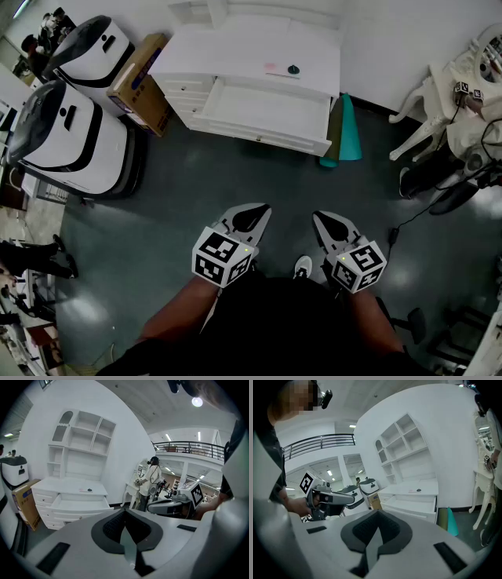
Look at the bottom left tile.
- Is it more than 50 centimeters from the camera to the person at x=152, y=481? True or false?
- true
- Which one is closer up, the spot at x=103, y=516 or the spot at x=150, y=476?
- the spot at x=103, y=516
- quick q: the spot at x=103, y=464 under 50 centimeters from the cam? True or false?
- false
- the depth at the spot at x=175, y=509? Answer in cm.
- 12.5 centimeters
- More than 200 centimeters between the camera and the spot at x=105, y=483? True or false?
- false
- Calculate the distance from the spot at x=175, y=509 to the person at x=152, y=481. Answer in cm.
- 97.6 centimeters
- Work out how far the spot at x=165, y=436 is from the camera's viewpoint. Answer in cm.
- 325.7 centimeters
